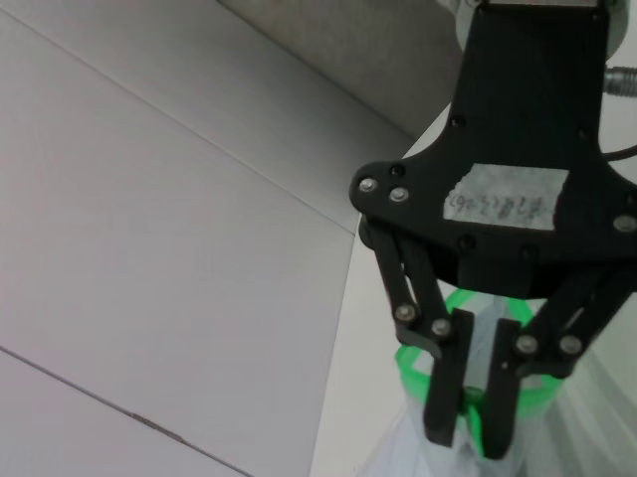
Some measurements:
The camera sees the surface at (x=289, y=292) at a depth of 70.6 centimeters.
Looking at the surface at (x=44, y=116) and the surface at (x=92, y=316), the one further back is the surface at (x=44, y=116).
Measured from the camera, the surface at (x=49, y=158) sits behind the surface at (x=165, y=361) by 8.6 centimeters.
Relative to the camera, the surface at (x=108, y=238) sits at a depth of 61.5 centimeters.
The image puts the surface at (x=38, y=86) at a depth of 70.4 centimeters.
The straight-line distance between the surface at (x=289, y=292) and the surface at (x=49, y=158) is 29.6 centimeters.
